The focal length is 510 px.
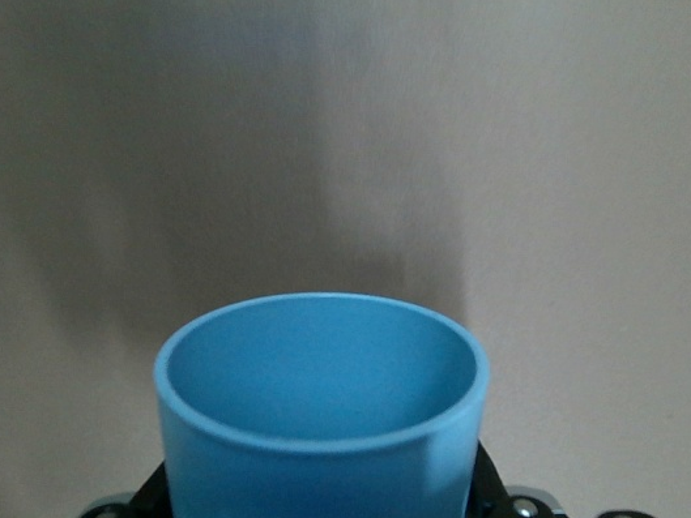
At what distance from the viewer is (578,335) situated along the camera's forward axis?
18.0 cm

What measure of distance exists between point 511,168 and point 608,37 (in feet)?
0.189

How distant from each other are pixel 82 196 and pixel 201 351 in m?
0.072

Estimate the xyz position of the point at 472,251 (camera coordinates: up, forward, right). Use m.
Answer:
(0.003, 0.176, 0.045)

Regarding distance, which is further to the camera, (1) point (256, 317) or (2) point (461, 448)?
(1) point (256, 317)

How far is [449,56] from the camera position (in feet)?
0.565

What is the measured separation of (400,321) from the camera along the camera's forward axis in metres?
0.155

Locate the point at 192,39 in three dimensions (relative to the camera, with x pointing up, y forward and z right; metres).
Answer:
(0.072, 0.169, -0.050)

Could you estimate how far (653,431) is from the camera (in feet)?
0.606

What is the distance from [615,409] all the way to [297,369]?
0.121 metres

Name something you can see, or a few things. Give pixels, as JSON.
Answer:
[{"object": "cup", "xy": [321, 440]}]

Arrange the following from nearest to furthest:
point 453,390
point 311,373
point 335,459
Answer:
1. point 335,459
2. point 453,390
3. point 311,373

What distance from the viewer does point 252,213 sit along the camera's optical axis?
0.172 m

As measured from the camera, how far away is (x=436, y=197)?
0.174 meters

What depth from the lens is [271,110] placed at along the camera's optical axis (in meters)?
0.170

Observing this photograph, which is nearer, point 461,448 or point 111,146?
point 461,448

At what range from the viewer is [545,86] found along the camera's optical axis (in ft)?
0.572

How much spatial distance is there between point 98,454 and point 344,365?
3.65 inches
